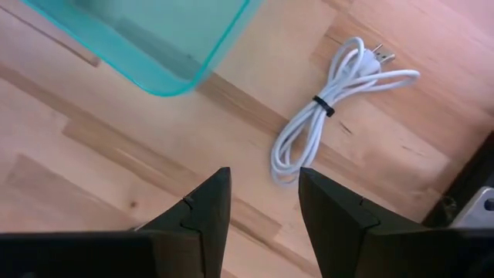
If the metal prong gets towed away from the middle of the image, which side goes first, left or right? right
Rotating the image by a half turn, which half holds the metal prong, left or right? left
